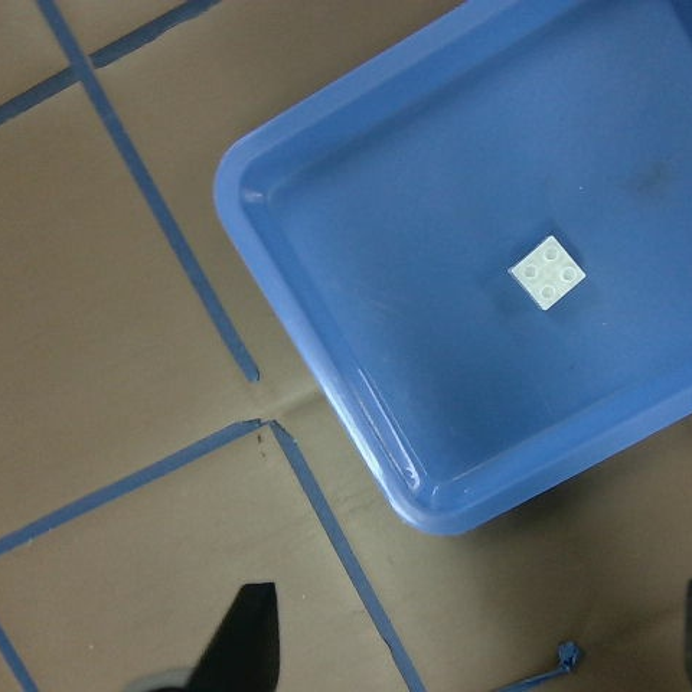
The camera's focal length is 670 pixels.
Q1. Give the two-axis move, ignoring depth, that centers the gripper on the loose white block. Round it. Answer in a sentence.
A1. To aim the arm at the loose white block, jog it 5 centimeters to the right and 8 centimeters up.

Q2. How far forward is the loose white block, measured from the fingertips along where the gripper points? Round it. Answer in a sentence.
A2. Counting only the direction the gripper points, the loose white block is ahead of the jaw tips by 25 centimeters.

